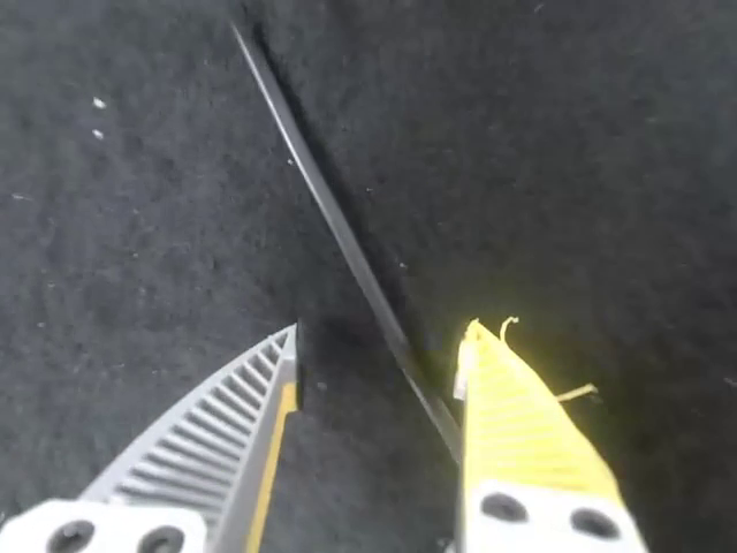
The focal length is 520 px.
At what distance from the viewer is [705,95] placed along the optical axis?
0.414 feet

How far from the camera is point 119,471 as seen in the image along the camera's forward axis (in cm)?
8.4

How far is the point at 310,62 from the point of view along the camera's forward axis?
0.127 m

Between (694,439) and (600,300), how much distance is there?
43 millimetres

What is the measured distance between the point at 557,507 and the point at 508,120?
3.47 inches

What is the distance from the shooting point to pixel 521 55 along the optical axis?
126 millimetres

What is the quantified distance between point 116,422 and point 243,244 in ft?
0.182

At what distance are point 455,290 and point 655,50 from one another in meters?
0.075

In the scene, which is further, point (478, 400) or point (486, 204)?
point (486, 204)

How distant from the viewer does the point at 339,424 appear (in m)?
0.133

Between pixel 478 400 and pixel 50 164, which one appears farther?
pixel 50 164

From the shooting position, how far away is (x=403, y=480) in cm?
13.4

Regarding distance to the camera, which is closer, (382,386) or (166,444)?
(166,444)

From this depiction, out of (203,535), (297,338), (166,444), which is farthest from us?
(297,338)

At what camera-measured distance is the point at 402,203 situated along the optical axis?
0.423ft

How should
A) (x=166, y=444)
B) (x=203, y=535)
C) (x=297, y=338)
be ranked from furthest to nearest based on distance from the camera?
(x=297, y=338)
(x=166, y=444)
(x=203, y=535)

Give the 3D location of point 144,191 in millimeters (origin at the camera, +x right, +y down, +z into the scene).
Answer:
(-52, -19, 130)

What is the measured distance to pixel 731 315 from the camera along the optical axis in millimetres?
130

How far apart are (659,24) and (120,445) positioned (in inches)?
6.62

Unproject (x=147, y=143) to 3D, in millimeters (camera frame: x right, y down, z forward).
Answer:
(-51, -31, 129)

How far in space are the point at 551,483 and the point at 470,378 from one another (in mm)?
29

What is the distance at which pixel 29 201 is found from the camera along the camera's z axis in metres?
0.130

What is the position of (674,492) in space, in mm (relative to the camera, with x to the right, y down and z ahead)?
(81, 57, 133)
